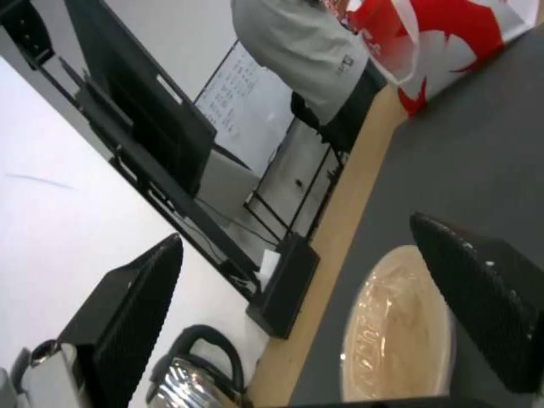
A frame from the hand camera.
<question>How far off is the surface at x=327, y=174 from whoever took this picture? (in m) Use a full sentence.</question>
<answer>The camera sees the surface at x=327, y=174 at a depth of 3.451 meters.</answer>
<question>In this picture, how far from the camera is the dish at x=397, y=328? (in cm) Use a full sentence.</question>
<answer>The depth of the dish at x=397, y=328 is 36.8 centimeters.</answer>
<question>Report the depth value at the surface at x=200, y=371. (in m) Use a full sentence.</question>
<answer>In this image, the depth of the surface at x=200, y=371 is roughly 0.613 meters.</answer>
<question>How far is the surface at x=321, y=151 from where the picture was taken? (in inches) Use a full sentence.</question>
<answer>The range from the camera to the surface at x=321, y=151 is 137.1 inches.</answer>
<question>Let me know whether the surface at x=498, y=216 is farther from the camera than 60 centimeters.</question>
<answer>no</answer>
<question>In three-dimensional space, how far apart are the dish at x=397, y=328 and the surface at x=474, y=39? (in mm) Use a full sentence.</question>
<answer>The distance separating the dish at x=397, y=328 and the surface at x=474, y=39 is roughly 479 millimeters.</answer>
